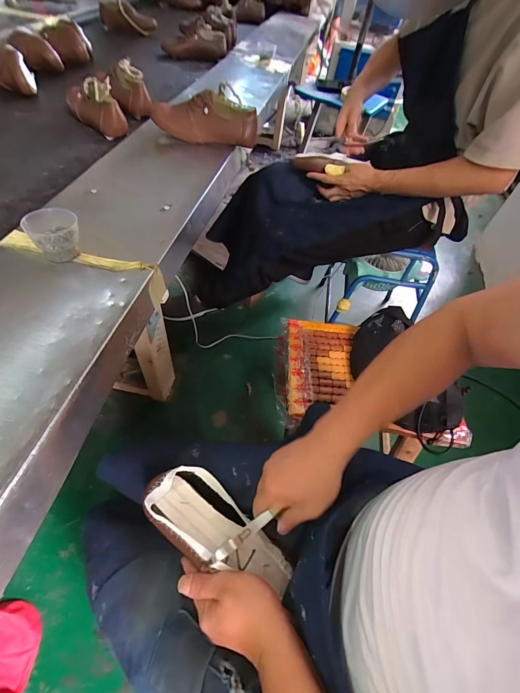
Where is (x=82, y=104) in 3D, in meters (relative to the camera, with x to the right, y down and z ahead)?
(-0.408, -0.556, 0.746)

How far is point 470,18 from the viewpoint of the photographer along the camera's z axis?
0.593 m

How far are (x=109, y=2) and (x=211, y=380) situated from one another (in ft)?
5.282

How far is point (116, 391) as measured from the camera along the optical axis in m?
1.015

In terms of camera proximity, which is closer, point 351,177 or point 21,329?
point 21,329

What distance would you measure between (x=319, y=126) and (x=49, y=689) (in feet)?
8.555

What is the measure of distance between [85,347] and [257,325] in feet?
3.041

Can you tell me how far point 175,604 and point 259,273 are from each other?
0.820 meters

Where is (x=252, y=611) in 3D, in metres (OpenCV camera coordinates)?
(-0.008, 0.260, 0.318)

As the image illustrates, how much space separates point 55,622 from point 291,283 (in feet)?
3.947

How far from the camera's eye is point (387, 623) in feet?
0.847

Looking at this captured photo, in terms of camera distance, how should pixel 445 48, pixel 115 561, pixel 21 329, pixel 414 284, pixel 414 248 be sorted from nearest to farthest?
pixel 21 329, pixel 115 561, pixel 445 48, pixel 414 248, pixel 414 284

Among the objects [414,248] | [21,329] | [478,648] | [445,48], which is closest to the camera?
[478,648]

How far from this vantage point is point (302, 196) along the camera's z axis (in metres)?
0.894

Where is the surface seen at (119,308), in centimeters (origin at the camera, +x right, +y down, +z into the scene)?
(-17.7, -4.8, 40.9)

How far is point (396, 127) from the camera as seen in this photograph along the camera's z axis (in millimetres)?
2089

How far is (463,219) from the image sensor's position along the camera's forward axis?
2.656ft

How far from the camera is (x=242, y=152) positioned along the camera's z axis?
28.41 inches

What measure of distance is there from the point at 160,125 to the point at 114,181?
0.812 ft

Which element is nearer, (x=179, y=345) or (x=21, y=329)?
(x=21, y=329)

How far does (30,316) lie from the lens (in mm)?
387

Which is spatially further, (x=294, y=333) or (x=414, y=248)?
(x=414, y=248)

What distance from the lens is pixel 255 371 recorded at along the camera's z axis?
1.157 meters
